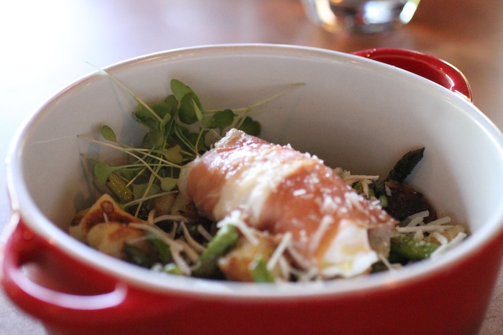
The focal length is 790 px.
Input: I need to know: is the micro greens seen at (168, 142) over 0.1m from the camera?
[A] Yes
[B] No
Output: A
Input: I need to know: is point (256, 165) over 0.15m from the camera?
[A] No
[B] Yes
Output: B
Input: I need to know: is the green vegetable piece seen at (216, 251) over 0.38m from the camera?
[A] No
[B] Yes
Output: A
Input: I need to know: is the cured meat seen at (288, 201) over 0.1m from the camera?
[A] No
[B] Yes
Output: B
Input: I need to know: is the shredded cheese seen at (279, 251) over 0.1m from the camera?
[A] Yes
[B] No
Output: A
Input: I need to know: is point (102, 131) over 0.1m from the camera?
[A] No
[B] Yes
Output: B
